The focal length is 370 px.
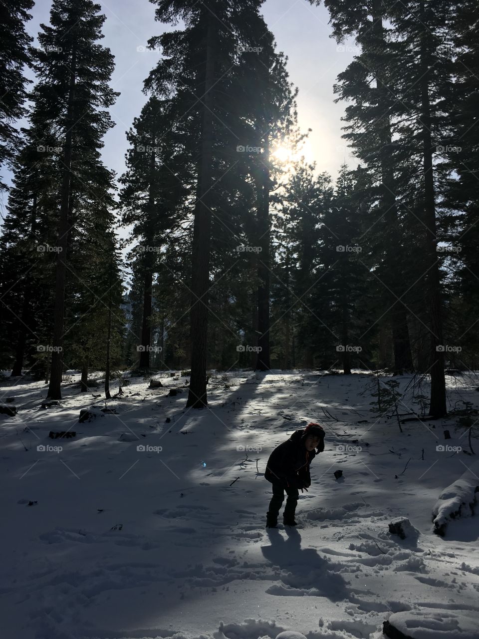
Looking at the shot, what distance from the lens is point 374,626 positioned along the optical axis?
305cm

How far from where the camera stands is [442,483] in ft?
20.9

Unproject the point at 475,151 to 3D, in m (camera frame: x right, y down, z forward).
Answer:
(6.08, -4.32, 9.44)

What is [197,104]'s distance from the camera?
550 inches

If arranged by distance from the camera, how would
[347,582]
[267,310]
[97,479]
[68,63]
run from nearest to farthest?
[347,582]
[97,479]
[68,63]
[267,310]

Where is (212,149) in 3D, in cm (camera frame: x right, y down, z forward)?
(-103, -656, 1412)

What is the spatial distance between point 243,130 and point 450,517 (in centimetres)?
1417

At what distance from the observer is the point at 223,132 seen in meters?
14.6

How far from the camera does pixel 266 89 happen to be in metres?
14.3

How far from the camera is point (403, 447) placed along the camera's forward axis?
8.55 m

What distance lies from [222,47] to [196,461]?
14644 millimetres

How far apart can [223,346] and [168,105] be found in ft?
36.9

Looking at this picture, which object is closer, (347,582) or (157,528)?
(347,582)

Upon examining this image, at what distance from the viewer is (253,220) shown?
1614 cm

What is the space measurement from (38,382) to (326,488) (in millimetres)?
23745

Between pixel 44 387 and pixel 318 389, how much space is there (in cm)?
1541

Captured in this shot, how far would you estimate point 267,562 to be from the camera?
4172 millimetres

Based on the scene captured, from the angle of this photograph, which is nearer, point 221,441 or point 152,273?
point 221,441

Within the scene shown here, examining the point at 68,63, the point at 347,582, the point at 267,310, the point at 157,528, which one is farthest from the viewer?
the point at 267,310

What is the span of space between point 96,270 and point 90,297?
2511 millimetres

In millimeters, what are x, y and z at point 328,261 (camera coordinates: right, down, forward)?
(5134, -3341, 21266)

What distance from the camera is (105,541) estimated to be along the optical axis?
15.5ft

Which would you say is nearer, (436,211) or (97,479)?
(97,479)
